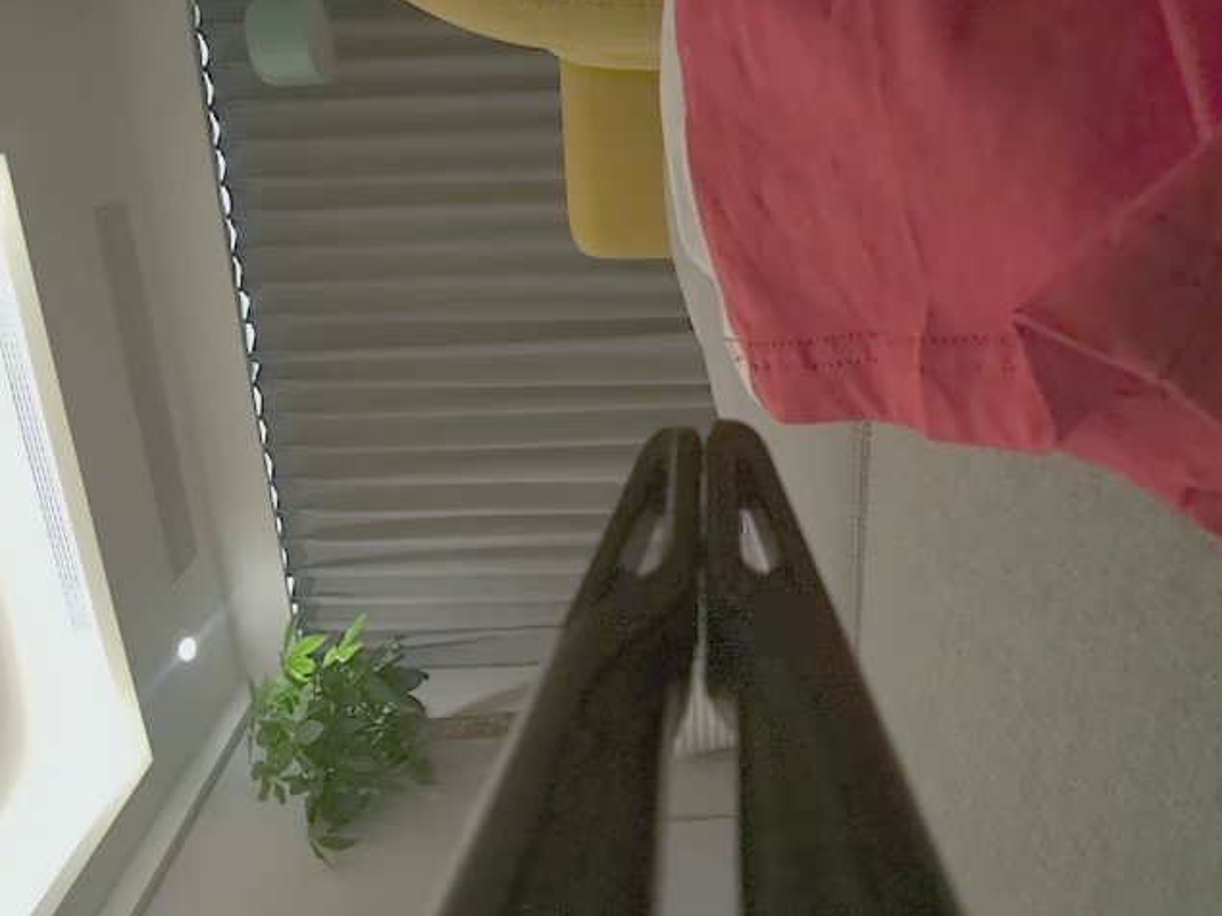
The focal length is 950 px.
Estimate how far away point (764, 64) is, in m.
0.181
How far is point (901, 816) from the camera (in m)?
0.060
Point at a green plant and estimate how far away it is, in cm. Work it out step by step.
Location: (337, 737)
Edges: (258, 791), (405, 659)
Apparent size = sqrt((405 - 258)^2 + (791 - 659)^2) = 198 px
Physical size ≈ 70.1 cm
Distance from the camera = focal length * physical size / apparent size = 950 * 70.1 / 198 = 336.3 cm
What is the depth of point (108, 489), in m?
3.300
